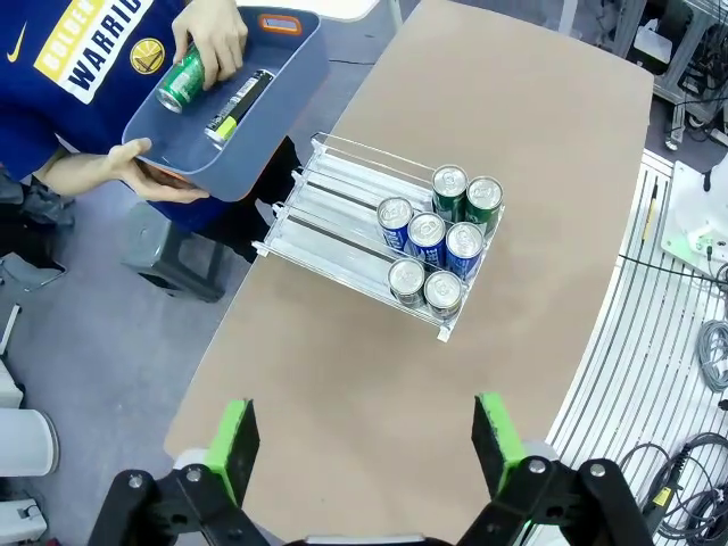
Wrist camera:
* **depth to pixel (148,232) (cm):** 139.6
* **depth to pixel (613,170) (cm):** 66.0
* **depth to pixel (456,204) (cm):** 57.8
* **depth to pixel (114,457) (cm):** 160.4
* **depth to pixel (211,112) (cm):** 55.1
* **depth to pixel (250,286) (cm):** 73.5
